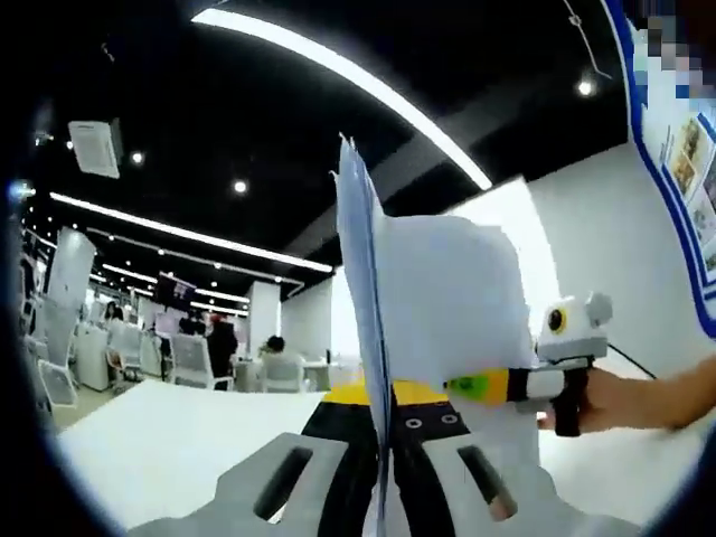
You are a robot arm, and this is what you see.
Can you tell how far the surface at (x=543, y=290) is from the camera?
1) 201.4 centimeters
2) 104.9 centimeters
1
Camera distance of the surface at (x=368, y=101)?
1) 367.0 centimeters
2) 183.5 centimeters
2
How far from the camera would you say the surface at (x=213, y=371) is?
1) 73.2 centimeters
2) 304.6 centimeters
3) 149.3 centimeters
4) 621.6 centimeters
3
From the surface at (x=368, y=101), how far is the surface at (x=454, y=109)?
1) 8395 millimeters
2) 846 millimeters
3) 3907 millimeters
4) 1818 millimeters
2
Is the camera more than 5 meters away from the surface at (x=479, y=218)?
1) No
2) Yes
1
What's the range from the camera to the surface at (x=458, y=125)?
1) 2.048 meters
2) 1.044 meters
1
